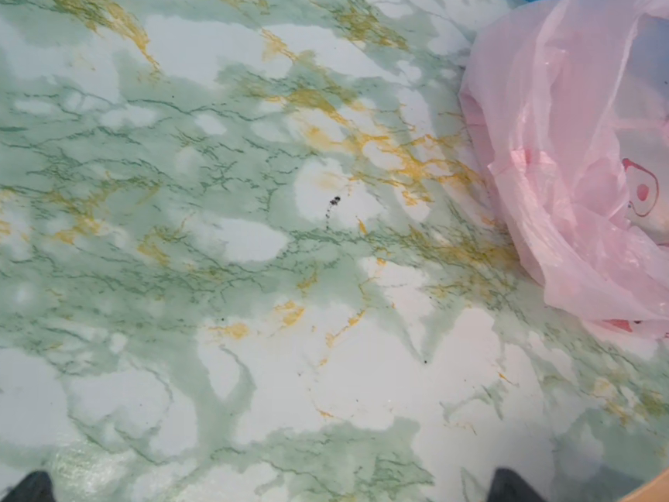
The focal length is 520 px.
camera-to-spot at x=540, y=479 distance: 13.1 inches.
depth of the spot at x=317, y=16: 13.7 inches.
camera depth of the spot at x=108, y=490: 8.6 inches.
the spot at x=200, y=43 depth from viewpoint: 11.7 inches.
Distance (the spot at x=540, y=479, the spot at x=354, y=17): 11.8 inches.
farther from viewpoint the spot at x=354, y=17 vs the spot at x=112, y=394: The spot at x=354, y=17.
